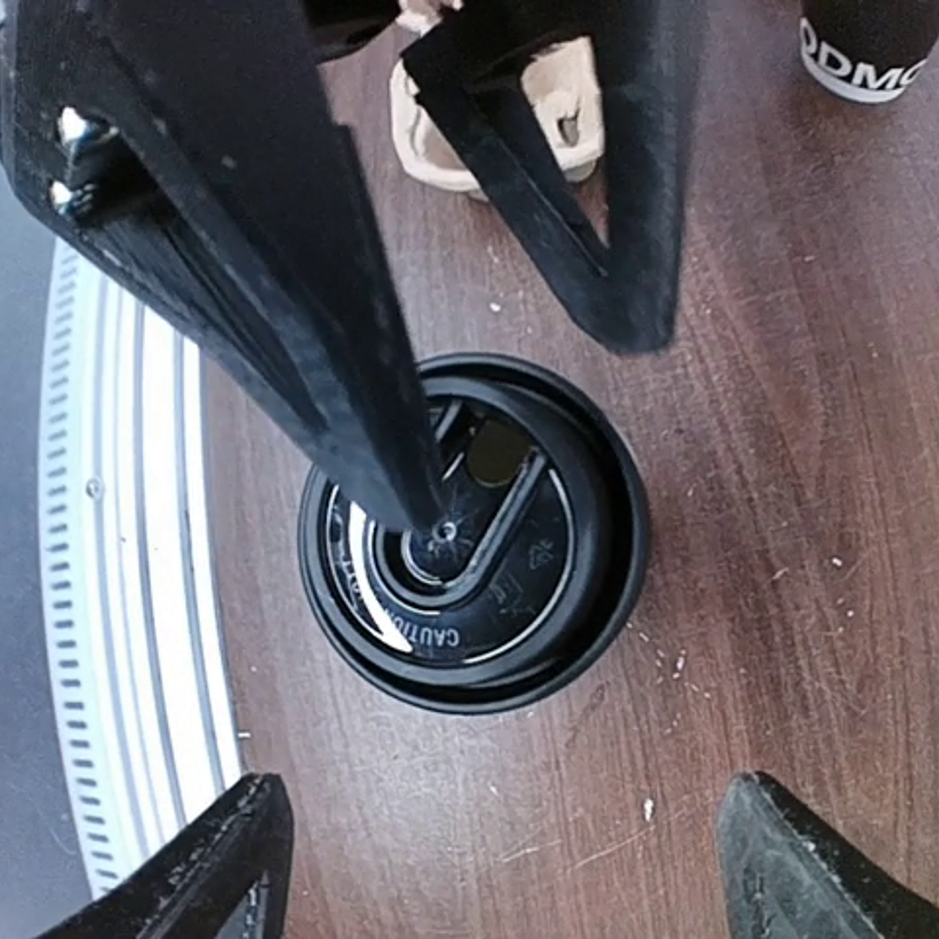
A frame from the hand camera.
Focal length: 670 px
Q1. For the fingertips to meet the cup at pixel (863,47), what sideways, vertical and forward/back shift is required? Tell me briefly.
A1. Looks like 16.9cm to the right, 17.1cm up and 22.7cm forward.

